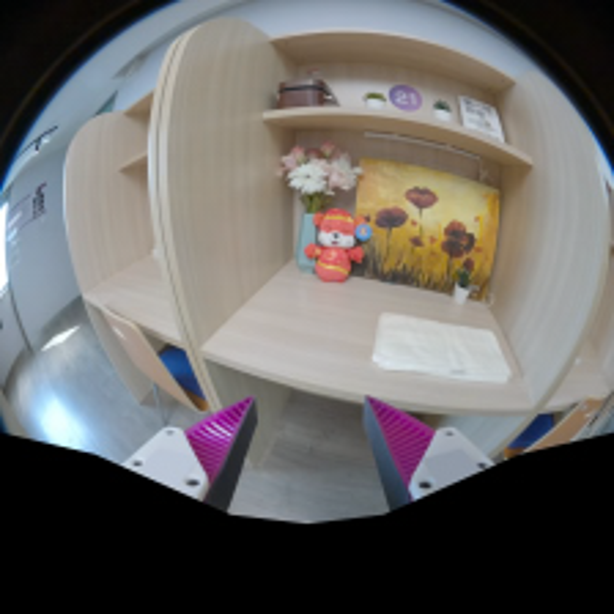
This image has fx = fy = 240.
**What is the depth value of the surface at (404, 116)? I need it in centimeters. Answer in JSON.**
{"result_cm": 37.6}

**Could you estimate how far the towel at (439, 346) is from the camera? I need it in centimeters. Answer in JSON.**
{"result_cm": 47.1}

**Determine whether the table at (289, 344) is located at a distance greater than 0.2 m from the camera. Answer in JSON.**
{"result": true}

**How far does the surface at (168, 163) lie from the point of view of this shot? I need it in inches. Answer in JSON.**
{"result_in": 11.0}

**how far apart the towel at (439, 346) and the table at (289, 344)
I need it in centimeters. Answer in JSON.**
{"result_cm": 33.3}

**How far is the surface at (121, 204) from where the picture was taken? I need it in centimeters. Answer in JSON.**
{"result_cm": 79.8}

